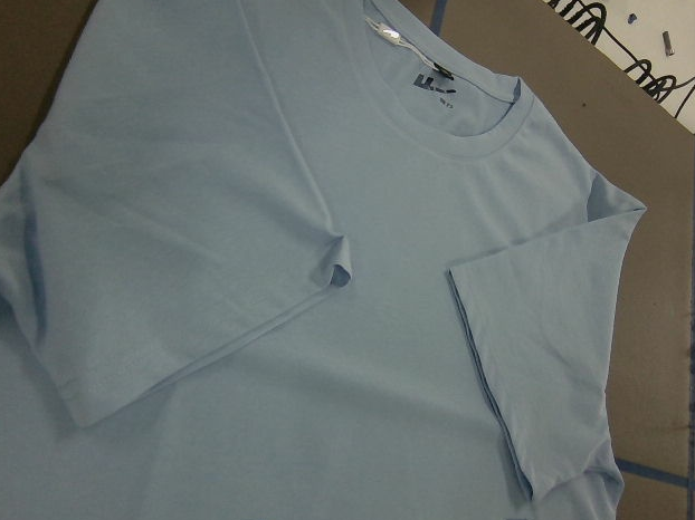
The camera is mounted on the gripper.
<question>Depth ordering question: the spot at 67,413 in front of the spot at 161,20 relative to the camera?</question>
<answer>yes</answer>
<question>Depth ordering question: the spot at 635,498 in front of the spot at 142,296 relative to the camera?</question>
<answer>no</answer>
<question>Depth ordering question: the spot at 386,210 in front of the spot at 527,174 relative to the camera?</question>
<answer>yes</answer>
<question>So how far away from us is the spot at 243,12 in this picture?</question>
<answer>around 31.7cm</answer>
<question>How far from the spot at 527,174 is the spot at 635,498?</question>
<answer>around 29.8cm</answer>
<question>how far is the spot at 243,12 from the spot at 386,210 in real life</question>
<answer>around 15.2cm</answer>
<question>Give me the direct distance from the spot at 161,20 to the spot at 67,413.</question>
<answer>around 21.1cm</answer>
